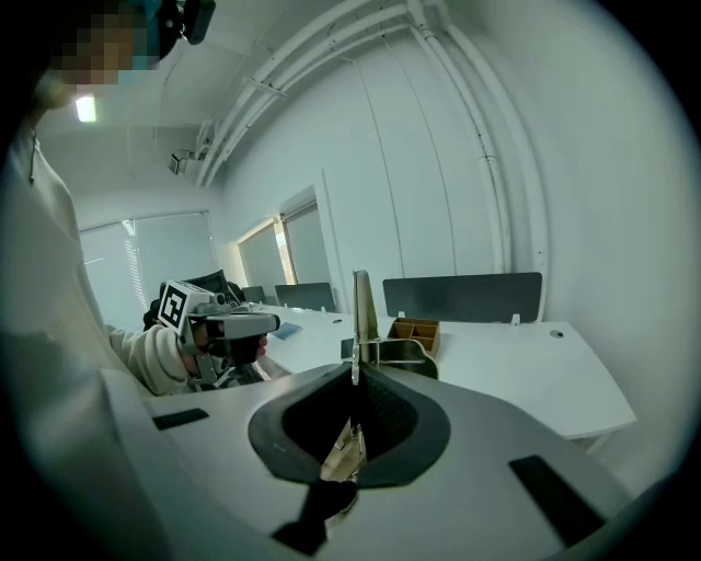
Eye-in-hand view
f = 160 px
* **the container @ (417, 330) z-depth:** 0.64m.
* **the spot at (245, 170) z-depth:** 1.69m.
* **the spot at (444, 212) z-depth:** 0.78m.
* **the spot at (288, 220) z-depth:** 1.68m.
* **the spot at (249, 191) z-depth:** 1.72m.
* **the spot at (262, 310) z-depth:** 1.64m.
* **deeper object, the spot at (328, 357) vs the spot at (329, 237):** The spot at (329, 237).
